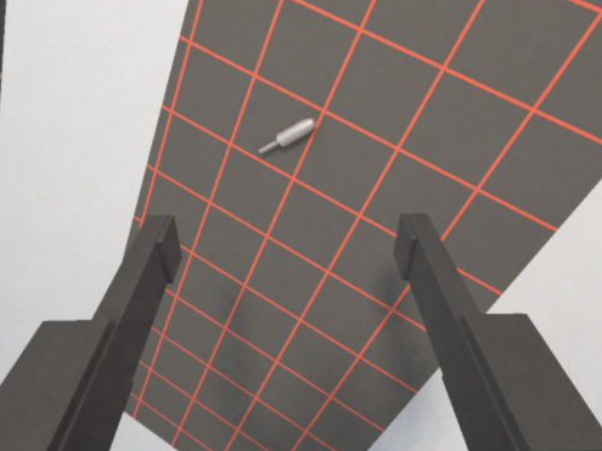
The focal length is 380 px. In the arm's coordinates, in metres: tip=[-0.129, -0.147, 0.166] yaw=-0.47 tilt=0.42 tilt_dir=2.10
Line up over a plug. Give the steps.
Plug: at (291, 134)
Going straight down, the gripper lands at: (337, 176)
Gap right in the picture ≈ -0.029 m
Gap up in the picture ≈ 0.028 m
Picture right, in the arm's axes = (cos(yaw), sin(yaw)) = (cos(-0.47), sin(-0.47)) = (0.892, -0.453)
Picture up, in the arm's axes = (-sin(yaw), cos(yaw)) = (0.453, 0.892)
Move = gap right × picture right + gap up × picture up = -0.029 × (0.892, -0.453) + 0.028 × (0.453, 0.892) = (-0.013, 0.038) m
Goal = tip + move = (-0.129, -0.147) + (-0.013, 0.038) = (-0.142, -0.109) m
Distance to move = √((-0.013)² + 0.038²) = 0.040 m
Lined up to begin with (within 0.02 m)? 0.040 ≥ 0.02, so no
